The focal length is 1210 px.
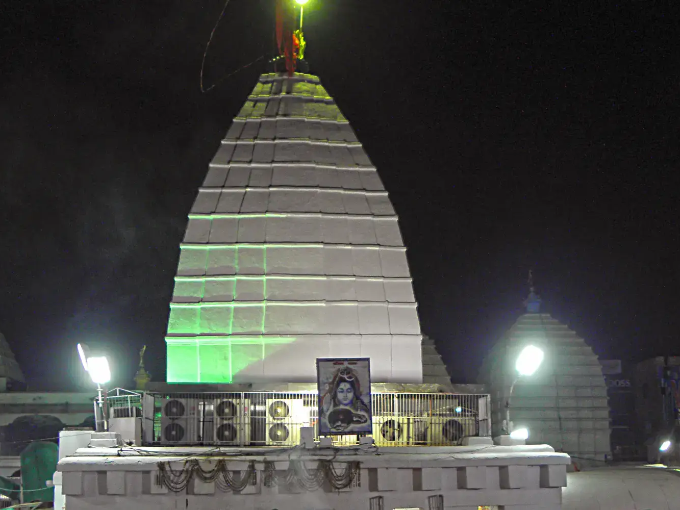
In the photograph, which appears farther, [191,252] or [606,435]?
[606,435]

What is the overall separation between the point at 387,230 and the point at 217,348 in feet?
19.6

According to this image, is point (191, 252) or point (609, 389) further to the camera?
point (609, 389)

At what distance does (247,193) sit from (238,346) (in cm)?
465

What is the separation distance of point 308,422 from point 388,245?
620 cm

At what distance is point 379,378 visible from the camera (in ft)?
106

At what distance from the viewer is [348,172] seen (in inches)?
1376

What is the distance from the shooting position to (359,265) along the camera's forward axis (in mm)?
33416

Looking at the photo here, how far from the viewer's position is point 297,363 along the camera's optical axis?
31.9 meters

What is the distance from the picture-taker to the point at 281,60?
3807 cm

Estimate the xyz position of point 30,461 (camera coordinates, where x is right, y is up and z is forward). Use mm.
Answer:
(-10403, -6932, 40436)

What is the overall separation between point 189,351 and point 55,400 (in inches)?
1238

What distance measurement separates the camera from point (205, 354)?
3218cm

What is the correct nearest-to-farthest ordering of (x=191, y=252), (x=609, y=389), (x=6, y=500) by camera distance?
(x=191, y=252) → (x=6, y=500) → (x=609, y=389)

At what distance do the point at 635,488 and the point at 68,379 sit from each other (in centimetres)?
3868

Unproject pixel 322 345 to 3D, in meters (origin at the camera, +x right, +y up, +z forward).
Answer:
(-0.47, -2.39, 32.06)

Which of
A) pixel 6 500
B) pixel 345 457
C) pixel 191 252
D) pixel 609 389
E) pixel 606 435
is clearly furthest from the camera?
pixel 609 389

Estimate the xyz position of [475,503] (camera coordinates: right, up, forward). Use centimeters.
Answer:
(315, -578, 2809)

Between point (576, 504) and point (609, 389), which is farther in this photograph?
point (609, 389)

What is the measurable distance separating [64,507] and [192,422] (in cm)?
373

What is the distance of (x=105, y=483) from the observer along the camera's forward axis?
27373mm

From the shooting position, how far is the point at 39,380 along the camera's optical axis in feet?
223

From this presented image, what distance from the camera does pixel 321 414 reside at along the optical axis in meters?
28.6
